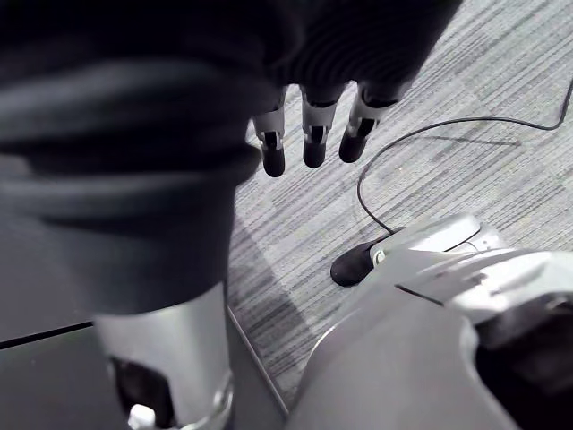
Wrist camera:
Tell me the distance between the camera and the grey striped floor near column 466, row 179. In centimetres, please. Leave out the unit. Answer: 52.9
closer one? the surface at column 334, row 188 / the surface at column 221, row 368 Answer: surface at column 221, row 368
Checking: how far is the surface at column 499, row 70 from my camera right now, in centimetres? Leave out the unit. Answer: 52.3
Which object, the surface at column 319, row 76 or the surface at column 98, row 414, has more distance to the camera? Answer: surface at column 98, row 414
